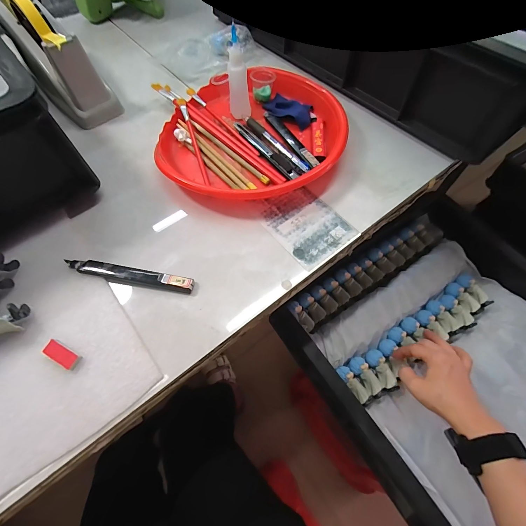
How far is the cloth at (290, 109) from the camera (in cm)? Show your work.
Opposite edges: (263, 102), (309, 126)
True size ≈ 7.6 cm
Size in the image = sqrt((309 - 263)^2 + (126 - 102)^2) = 52 px
Focal length ≈ 280 px
Distance = focal length * true size / size in the image = 280 * 7.6 / 52 = 40.9 cm
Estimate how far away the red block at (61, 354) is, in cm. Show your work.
Opposite edges: (45, 345), (76, 365)
True size ≈ 3.3 cm
Size in the image = sqrt((76 - 45)^2 + (365 - 345)^2) = 37 px
Distance = focal length * true size / size in the image = 280 * 3.3 / 37 = 25.0 cm
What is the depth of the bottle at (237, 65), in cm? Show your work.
Opposite edges: (232, 22), (243, 120)
True size ≈ 13.1 cm
Size in the image = sqrt((243 - 232)^2 + (120 - 22)^2) = 99 px
Distance = focal length * true size / size in the image = 280 * 13.1 / 99 = 37.1 cm
